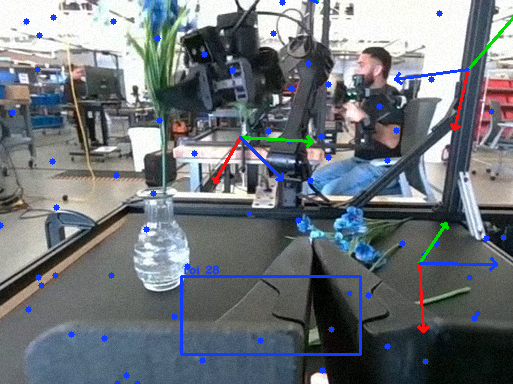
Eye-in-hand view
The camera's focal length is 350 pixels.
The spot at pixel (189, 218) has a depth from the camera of 74.2cm.
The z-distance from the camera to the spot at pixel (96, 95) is 492.8cm.
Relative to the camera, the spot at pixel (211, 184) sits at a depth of 221.0cm.
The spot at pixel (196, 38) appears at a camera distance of 48.0cm.
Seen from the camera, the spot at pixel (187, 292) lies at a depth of 47.2cm.
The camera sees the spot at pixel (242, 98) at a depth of 47.8cm.
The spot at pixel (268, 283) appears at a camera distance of 7.3cm.
